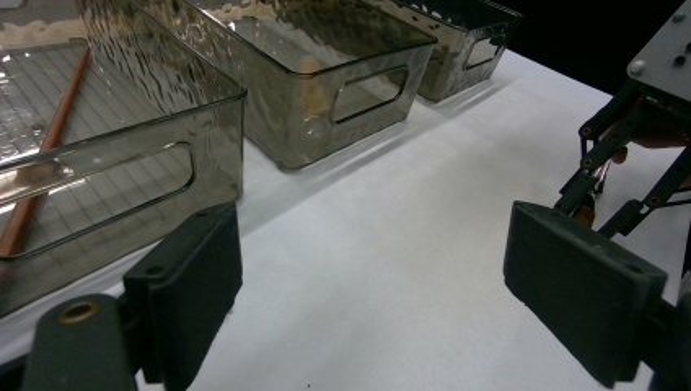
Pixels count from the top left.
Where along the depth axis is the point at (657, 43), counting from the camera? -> Approximately 21.4 centimeters
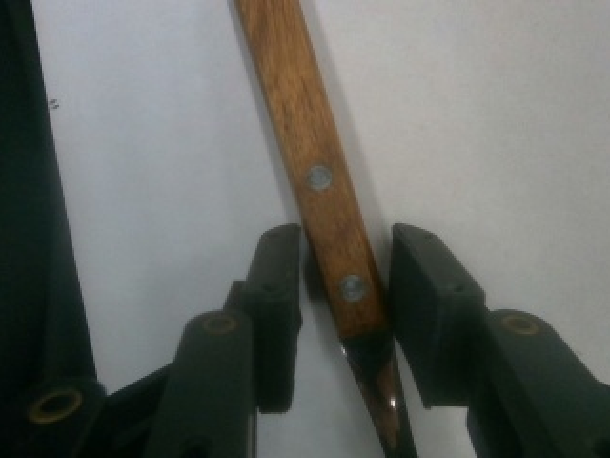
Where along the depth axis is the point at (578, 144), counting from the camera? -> Approximately 11.0 centimeters
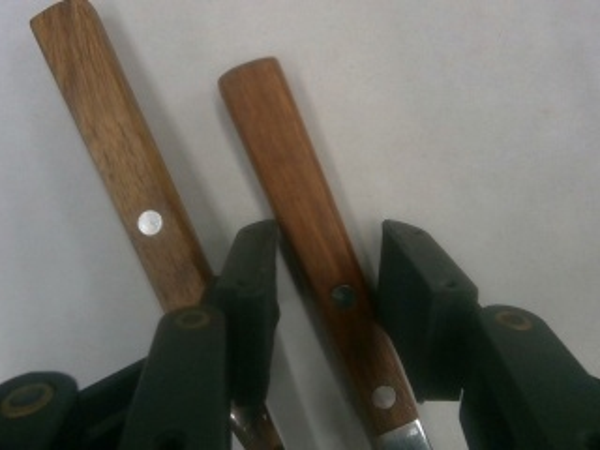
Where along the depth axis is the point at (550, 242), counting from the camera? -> Approximately 11.4 centimeters
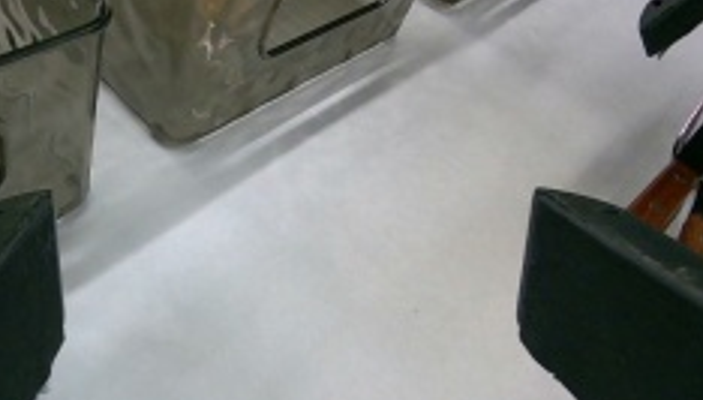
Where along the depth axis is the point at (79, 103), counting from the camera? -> Approximately 16.6 centimeters
